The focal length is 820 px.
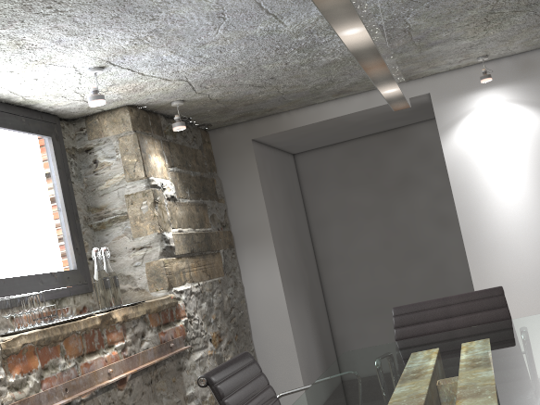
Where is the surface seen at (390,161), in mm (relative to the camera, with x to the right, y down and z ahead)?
(1028, -348, 6959)

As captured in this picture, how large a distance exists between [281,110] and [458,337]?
118 inches

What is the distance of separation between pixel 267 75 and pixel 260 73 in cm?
8

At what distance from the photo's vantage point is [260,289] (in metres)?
5.81

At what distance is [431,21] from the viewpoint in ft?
13.5

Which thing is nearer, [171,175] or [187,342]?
[187,342]

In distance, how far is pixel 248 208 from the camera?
5.84m

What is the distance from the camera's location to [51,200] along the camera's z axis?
4310mm

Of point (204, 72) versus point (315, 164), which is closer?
point (204, 72)

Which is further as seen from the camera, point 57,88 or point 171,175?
point 171,175

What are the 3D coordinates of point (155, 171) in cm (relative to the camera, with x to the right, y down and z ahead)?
(-64, -17, 469)

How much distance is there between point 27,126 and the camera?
4.18 m

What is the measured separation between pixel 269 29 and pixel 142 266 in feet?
5.26

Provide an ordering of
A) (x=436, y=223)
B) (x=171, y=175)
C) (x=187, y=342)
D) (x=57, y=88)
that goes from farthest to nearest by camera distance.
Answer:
(x=436, y=223), (x=171, y=175), (x=187, y=342), (x=57, y=88)

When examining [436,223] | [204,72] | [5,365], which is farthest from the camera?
[436,223]

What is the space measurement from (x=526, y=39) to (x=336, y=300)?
2.94 metres

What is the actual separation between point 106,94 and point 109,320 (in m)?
1.22

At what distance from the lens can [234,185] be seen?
19.3 feet

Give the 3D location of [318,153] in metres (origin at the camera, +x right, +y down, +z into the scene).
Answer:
(0.42, -0.43, 7.12)

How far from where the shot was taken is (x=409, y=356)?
284cm

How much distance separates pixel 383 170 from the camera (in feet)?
22.9

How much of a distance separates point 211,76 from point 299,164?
288 centimetres

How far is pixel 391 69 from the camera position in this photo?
255 cm
